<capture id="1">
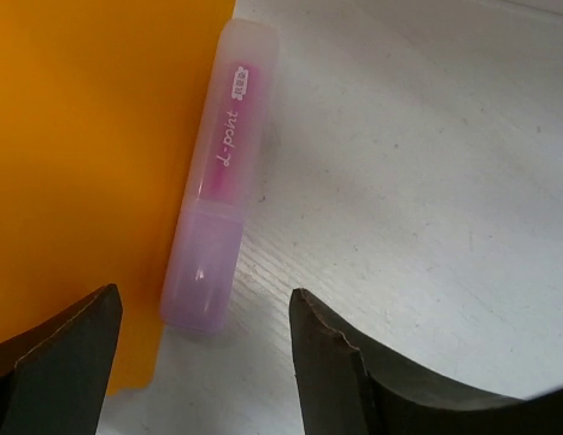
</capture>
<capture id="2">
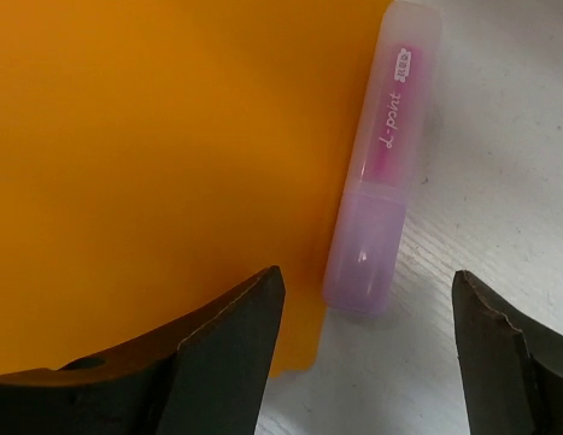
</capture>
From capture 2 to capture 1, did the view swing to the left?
no
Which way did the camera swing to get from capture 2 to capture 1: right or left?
right
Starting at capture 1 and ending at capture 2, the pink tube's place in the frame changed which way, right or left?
right
